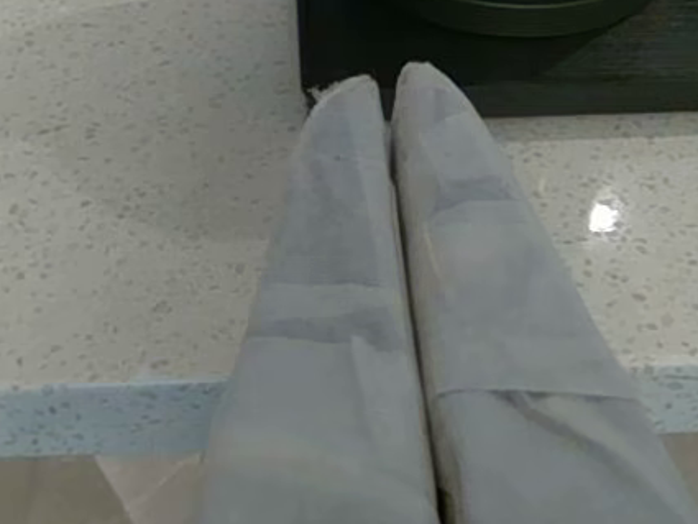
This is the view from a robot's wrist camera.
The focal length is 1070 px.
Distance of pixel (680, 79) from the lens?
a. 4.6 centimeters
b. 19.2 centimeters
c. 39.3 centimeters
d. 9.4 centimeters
c

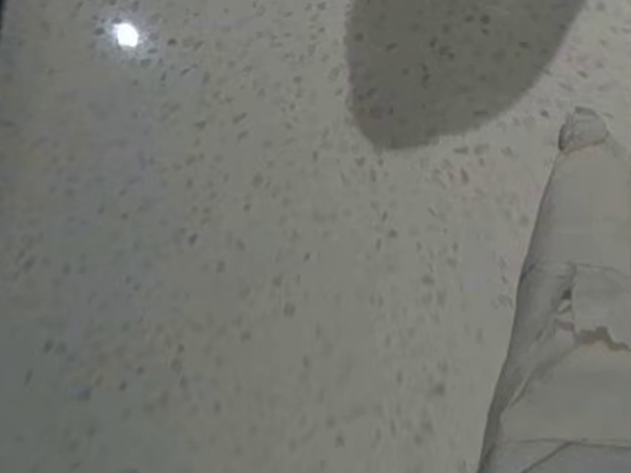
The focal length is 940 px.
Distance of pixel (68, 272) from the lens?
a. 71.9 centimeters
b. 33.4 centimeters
b

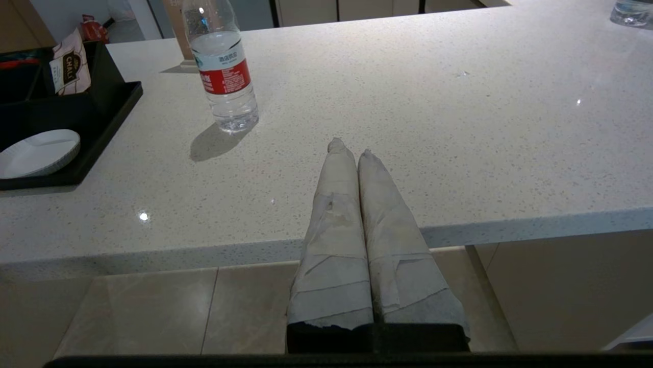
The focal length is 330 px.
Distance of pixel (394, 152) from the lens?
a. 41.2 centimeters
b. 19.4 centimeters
a

